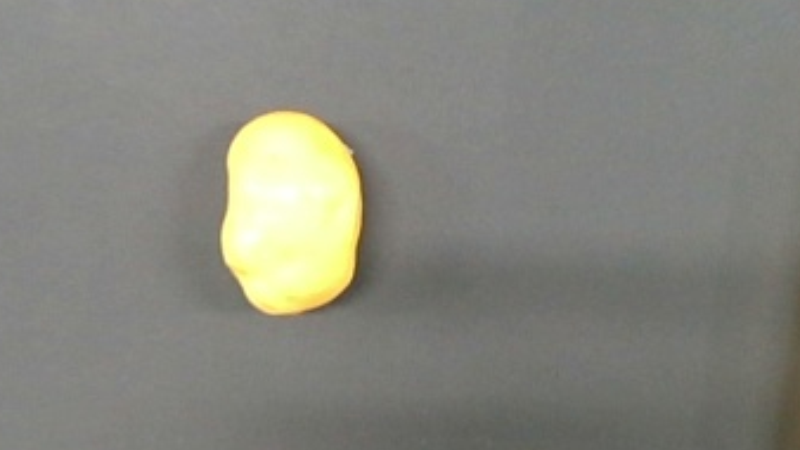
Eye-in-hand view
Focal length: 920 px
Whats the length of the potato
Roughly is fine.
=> Roughly 4 in
